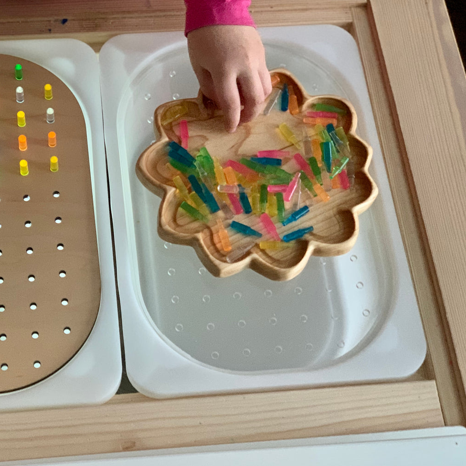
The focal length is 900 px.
What distance is the wooden flower-shaped tray at 253,181 from the camera at, in cm? Answer: 99.2 cm
What's the z-distance of the scalloped wooden dish from the camera, in cm? Answer: 101.5 cm
how far between the wooden flower-shaped tray at 253,181 and the white plastic tray at 62,386
Measure in cm. Answer: 30.5 cm
